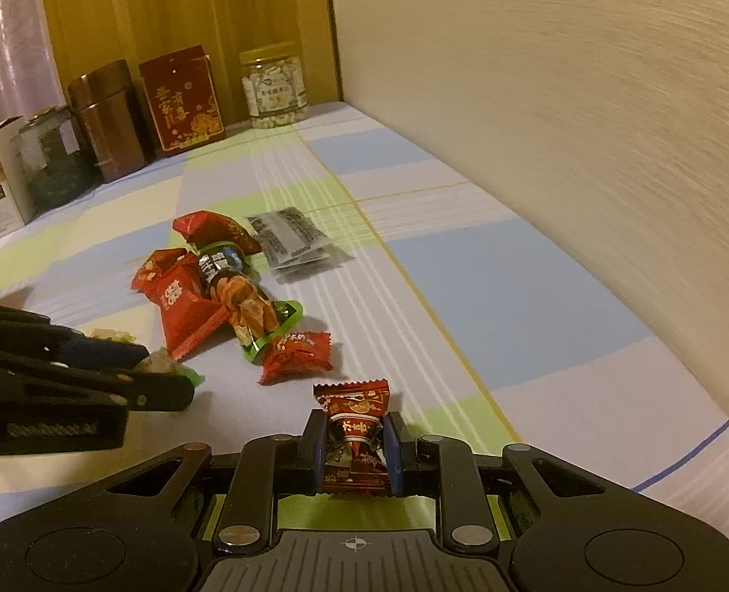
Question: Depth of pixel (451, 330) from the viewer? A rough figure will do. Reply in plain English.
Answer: From where the picture was taken, pixel (451, 330) is about 218 millimeters away.

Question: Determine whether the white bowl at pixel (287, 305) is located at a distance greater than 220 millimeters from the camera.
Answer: I can't spot any white bowl.

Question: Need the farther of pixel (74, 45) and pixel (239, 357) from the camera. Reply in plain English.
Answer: Between pixel (239, 357) and pixel (74, 45), the one that lies farther from the camera is pixel (74, 45).

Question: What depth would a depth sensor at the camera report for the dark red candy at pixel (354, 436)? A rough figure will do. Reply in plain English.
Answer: The photo places the dark red candy at pixel (354, 436) at a depth of 129 millimeters.

